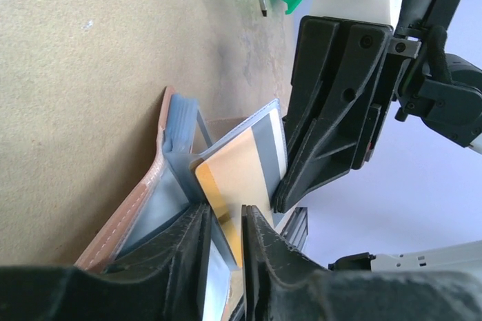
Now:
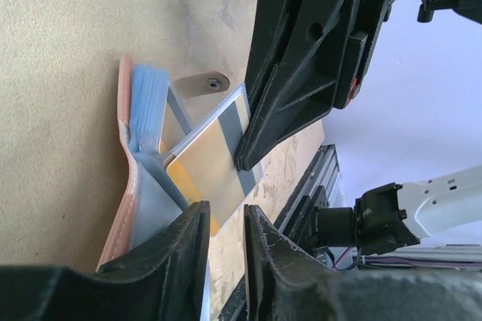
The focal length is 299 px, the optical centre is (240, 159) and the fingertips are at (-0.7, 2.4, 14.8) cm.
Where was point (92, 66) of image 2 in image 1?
[147, 91]
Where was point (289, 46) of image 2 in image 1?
[326, 105]
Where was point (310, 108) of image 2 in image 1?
[332, 166]
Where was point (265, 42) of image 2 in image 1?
[302, 101]
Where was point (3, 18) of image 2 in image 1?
[95, 32]
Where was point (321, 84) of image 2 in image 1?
[345, 144]
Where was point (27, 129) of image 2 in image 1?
[88, 136]
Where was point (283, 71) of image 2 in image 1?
[321, 124]
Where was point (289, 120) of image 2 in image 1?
[316, 173]
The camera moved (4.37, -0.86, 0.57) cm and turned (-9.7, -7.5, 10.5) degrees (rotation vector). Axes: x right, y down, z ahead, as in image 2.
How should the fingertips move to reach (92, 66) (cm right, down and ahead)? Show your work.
Match in image 1: (147, 91)
Lens distortion: small
Without the rotation = (147, 91) rotated by (9.7, 7.5, -10.5) degrees = (169, 54)
Shift in x = 169 - 92 = 77 px
Pixels from centre = 169 - 240 = -71 px
Depth = (focal length * move right - pixels from centre * move ahead) / shift = (299 * 4.37 - (-71) * 0.57) / 77 = (1306.63 - (-40.47)) / 77 = 1347.1 / 77 = 17.5 cm
Right of the camera = (x - centre x) * depth / focal length = (92 - 240) * 17.5 / 299 = -8.7 cm
Down from the camera = (y - centre y) * depth / focal length = (66 - 159) * 17.5 / 299 = -5.4 cm
From the fingertips = (right, down, depth) - fingertips = (-8.7, -5.4, 17.5) - (-0.7, 2.4, 14.8) = (-8.0, -7.8, 2.7) cm
Would the fingertips close on that exact spot? no
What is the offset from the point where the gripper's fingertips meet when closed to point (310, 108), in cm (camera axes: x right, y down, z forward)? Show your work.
Match in image 1: (332, 166)
Lens distortion: small
Without the rotation = (332, 166) rotated by (9.7, 7.5, -10.5) degrees = (374, 92)
Shift in x = 374 - 310 = 64 px
Pixels from centre = 374 - 240 = 134 px
Depth = (focal length * move right - pixels from centre * move ahead) / shift = (299 * 4.37 - 134 * 0.57) / 64 = (1306.63 - 76.38) / 64 = 1230.25 / 64 = 19.2 cm
Right of the camera = (x - centre x) * depth / focal length = (310 - 240) * 19.2 / 299 = 4.5 cm
Down from the camera = (y - centre y) * depth / focal length = (108 - 159) * 19.2 / 299 = -3.3 cm
From the fingertips = (right, down, depth) - fingertips = (4.5, -3.3, 19.2) - (-0.7, 2.4, 14.8) = (5.2, -5.7, 4.4) cm
Would the fingertips close on that exact spot? no
